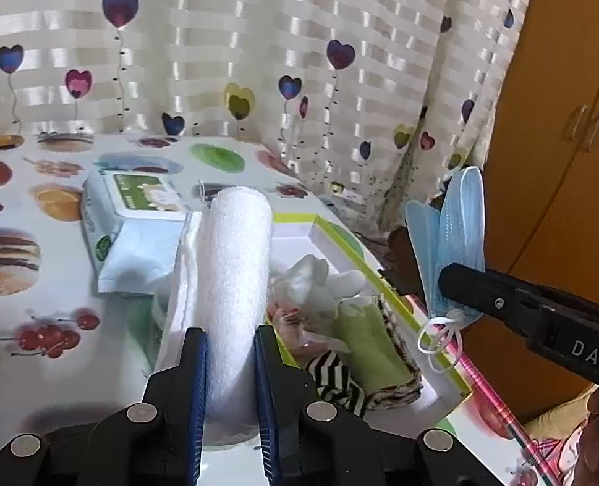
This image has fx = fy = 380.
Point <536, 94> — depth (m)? approximately 0.817 meters
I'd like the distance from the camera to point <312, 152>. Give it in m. approximately 0.871 meters
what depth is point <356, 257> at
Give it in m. approximately 0.427 meters
